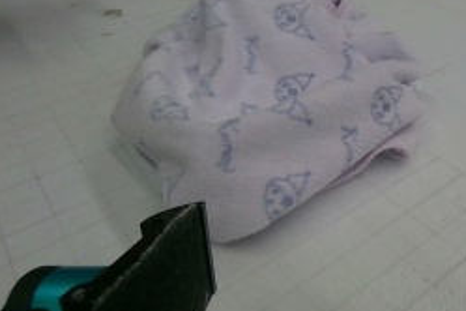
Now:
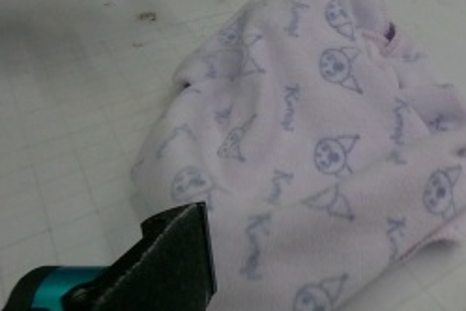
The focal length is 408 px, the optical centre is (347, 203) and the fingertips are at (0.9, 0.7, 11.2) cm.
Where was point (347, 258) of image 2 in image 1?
[308, 157]
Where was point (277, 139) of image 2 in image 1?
[242, 81]
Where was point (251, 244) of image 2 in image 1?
[224, 141]
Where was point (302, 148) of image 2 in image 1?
[264, 87]
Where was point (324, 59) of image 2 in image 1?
[278, 12]
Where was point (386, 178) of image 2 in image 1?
[337, 91]
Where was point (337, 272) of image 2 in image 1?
[301, 169]
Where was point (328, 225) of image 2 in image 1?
[289, 127]
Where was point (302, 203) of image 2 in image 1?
[266, 110]
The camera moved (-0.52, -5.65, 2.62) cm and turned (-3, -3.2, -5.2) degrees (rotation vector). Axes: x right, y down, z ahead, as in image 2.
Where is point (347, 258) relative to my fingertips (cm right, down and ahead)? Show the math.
Match in image 1: (308, 157)
Lens distortion: small
With the camera's turn undone = (308, 157) rotated by (3, 3.2, 5.2) degrees = (336, 133)
Disparity in y = 133 - 258 = -125 px
Pixels from centre = 133 - 203 = -70 px
Depth = (focal length * move down - pixels from centre * move ahead) / disparity = (408 * (-5.65) - (-70) * 2.62) / (-125) = (-2305.2 - (-183.4)) / (-125) = -2121.8 / (-125) = 17.0 cm
Right of the camera = (x - centre x) * depth / focal length = (347 - 347) * 17.0 / 408 = 0.0 cm
Down from the camera = (y - centre y) * depth / focal length = (258 - 203) * 17.0 / 408 = 2.3 cm
Offset = (right, down, depth) - fingertips = (0.0, 2.3, 17.0) - (0.9, 0.7, 11.2) = (-0.9, 1.6, 5.8) cm
Would the fingertips close on that exact spot? no
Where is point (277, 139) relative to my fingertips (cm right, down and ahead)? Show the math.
Match in image 1: (242, 81)
Lens distortion: small
With the camera's turn undone = (242, 81) rotated by (3, 3.2, 5.2) degrees = (277, 51)
Disparity in y = 51 - 139 = -88 px
Pixels from centre = 51 - 203 = -152 px
Depth = (focal length * move down - pixels from centre * move ahead) / disparity = (408 * (-5.65) - (-152) * 2.62) / (-88) = (-2305.2 - (-398.24)) / (-88) = -1906.96 / (-88) = 21.7 cm
Right of the camera = (x - centre x) * depth / focal length = (277 - 347) * 21.7 / 408 = -3.7 cm
Down from the camera = (y - centre y) * depth / focal length = (139 - 203) * 21.7 / 408 = -3.4 cm
Offset = (right, down, depth) - fingertips = (-3.7, -3.4, 21.7) - (0.9, 0.7, 11.2) = (-4.6, -4.1, 10.5) cm
Would the fingertips close on that exact spot? no
